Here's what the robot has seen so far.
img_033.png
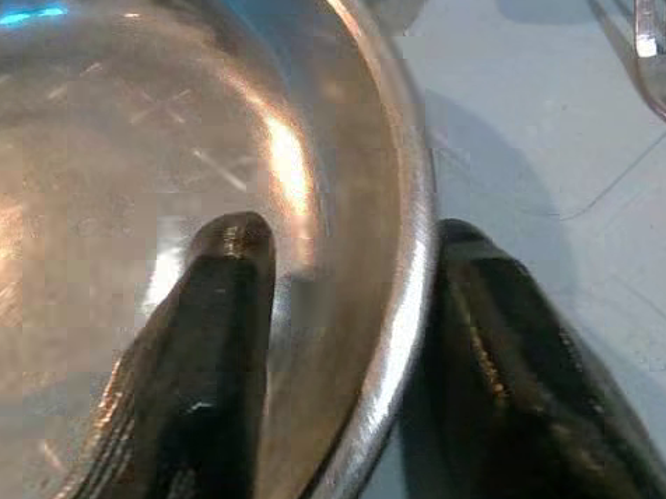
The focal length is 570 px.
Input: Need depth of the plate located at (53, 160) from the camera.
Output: 135 millimeters
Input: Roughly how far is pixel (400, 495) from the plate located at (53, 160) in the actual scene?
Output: 109 millimeters
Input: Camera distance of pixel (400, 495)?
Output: 85 millimeters
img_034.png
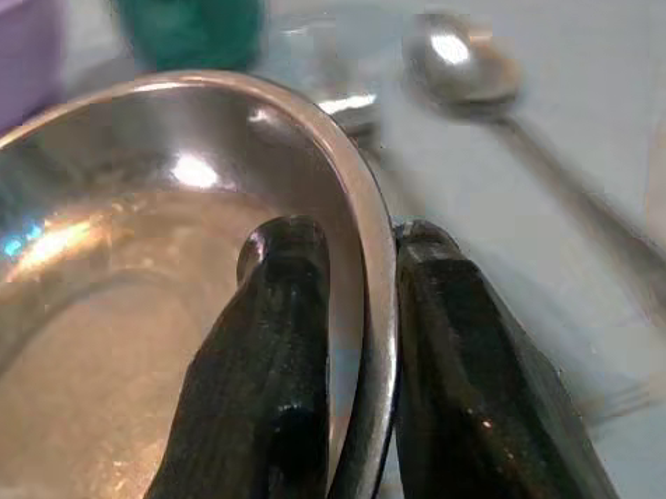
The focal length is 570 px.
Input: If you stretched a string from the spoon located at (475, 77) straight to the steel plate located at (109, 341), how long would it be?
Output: 163 millimeters
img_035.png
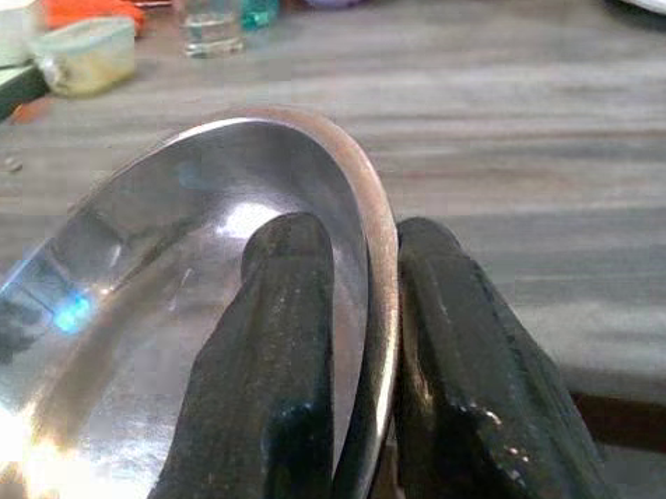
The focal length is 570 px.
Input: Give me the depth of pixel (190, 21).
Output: 505 millimeters
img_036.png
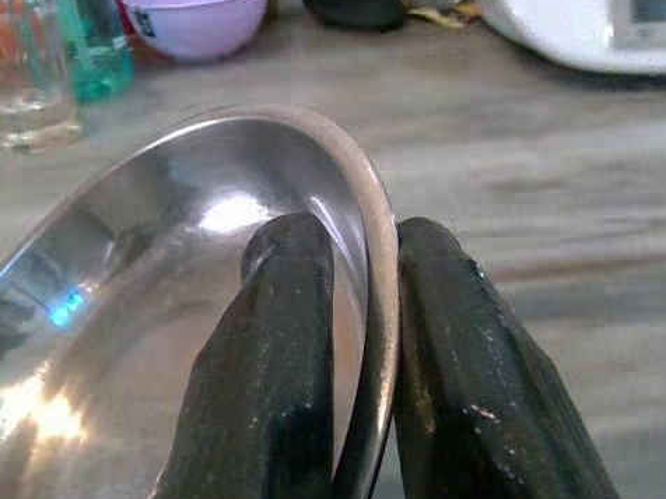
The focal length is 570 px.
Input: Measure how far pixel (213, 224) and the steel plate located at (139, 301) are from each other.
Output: 35 millimeters
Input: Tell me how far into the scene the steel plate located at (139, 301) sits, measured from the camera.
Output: 179 millimeters
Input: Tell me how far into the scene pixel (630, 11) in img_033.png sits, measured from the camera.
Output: 148 millimeters
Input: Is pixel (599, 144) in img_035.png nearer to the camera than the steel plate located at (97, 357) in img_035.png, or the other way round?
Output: the steel plate located at (97, 357) in img_035.png
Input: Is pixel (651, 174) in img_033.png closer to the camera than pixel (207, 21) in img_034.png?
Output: yep
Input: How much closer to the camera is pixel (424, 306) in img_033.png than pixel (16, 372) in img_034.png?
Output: 73 millimeters
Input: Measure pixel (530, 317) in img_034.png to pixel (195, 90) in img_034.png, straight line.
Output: 106 millimeters
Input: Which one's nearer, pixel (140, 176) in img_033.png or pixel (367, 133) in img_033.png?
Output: pixel (367, 133) in img_033.png
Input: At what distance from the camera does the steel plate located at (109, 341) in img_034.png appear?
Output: 148 millimeters
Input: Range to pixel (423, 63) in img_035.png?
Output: 457 millimeters
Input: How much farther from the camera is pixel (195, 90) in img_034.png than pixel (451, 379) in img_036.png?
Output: 80 millimeters
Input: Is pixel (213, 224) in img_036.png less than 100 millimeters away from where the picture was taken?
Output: nope
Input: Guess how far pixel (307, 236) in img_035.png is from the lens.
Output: 90 millimeters
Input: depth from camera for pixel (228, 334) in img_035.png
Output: 69 millimeters
